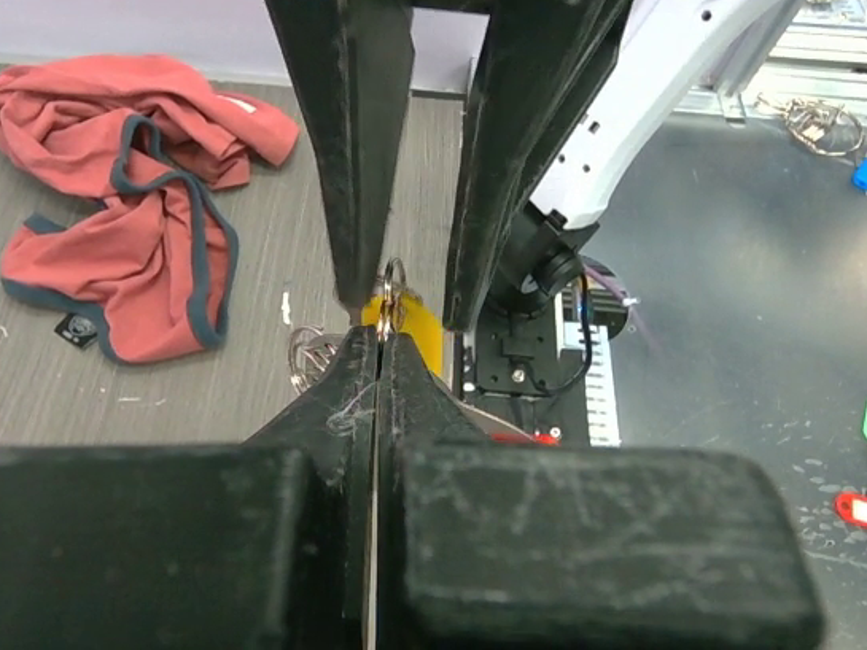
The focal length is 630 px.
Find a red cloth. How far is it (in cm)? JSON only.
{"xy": [126, 267], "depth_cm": 54.3}
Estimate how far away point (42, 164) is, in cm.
55.9
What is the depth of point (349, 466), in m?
0.07
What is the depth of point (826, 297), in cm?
57.3
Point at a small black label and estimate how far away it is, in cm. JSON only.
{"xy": [73, 328], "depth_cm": 53.7}
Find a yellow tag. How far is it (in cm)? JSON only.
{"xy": [420, 323], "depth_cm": 15.4}
